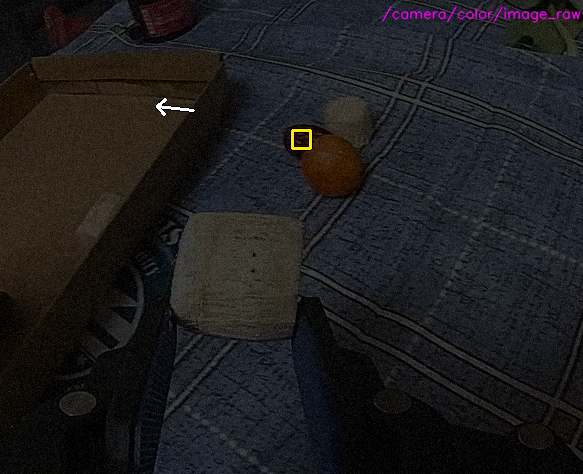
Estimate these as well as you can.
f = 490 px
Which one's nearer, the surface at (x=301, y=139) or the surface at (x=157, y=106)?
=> the surface at (x=301, y=139)
